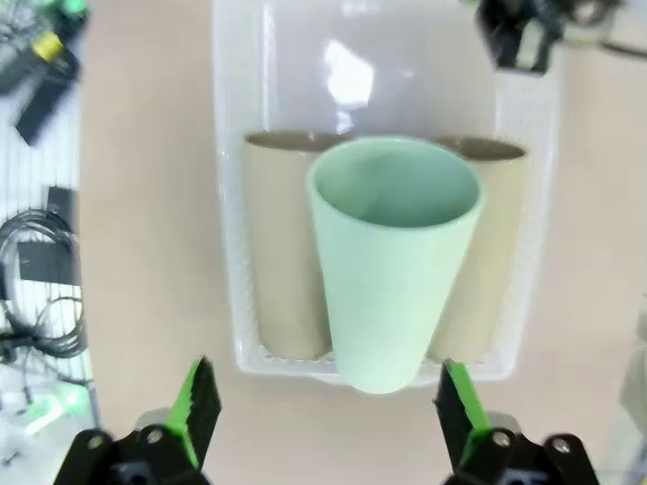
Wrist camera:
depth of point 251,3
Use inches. around 12.9 in
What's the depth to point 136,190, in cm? around 35.8 cm
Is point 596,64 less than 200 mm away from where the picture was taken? no
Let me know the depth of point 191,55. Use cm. around 33.7 cm
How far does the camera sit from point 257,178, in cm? around 24.0 cm
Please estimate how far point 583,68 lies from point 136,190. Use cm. around 44.8 cm
